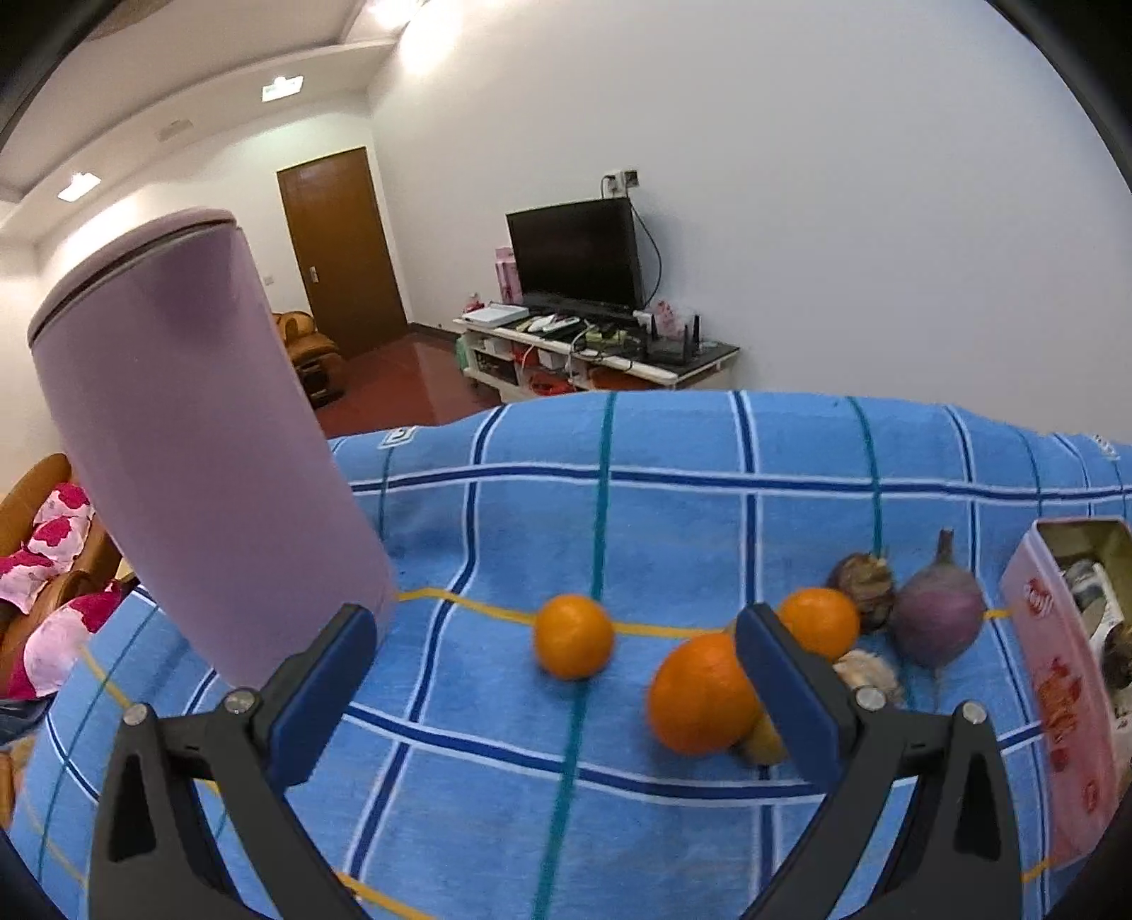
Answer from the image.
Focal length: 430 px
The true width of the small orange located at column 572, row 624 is 35 mm.
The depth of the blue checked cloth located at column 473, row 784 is 141 mm.
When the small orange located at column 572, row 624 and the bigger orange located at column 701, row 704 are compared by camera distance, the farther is the small orange.
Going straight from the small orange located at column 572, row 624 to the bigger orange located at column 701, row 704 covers 66 mm.
